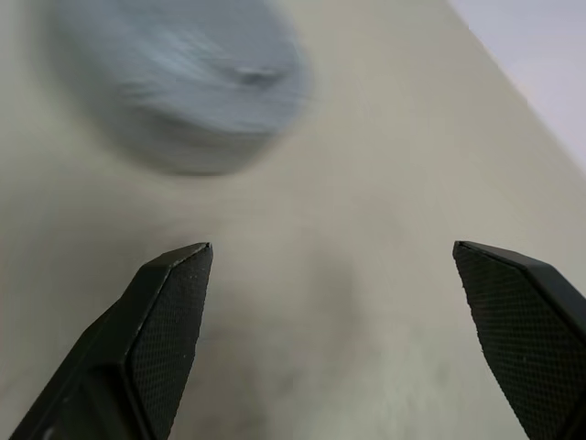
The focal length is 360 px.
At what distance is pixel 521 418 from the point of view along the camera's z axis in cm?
7.3

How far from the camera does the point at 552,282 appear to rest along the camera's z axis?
0.235 ft

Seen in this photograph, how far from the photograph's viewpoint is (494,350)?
3.17 inches

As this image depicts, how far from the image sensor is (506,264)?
78mm

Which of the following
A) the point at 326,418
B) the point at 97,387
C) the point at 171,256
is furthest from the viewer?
the point at 326,418

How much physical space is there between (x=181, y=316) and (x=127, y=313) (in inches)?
0.60

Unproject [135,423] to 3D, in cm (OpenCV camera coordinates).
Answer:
(-2.7, 3.4, 6.1)

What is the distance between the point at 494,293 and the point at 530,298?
1.2 centimetres

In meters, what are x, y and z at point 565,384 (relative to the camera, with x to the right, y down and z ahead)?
(0.046, 0.028, 0.060)

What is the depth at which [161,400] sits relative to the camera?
67 millimetres

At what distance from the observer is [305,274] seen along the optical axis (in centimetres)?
14.1

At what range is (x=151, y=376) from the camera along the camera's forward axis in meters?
0.063

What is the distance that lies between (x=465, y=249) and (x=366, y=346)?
68mm

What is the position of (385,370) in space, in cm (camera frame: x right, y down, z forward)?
(3.9, 6.1, 14.8)

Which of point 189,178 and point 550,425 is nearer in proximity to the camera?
point 550,425

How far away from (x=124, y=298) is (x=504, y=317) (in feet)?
0.253

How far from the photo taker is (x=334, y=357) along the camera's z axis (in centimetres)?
13.4

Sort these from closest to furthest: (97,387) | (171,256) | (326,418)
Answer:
(97,387), (171,256), (326,418)

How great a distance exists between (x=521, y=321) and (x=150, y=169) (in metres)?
0.110

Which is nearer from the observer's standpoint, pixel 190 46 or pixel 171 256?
pixel 171 256

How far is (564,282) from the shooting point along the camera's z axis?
7.3 cm

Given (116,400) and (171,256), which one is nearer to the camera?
(116,400)

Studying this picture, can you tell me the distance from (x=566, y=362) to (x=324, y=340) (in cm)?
8.4
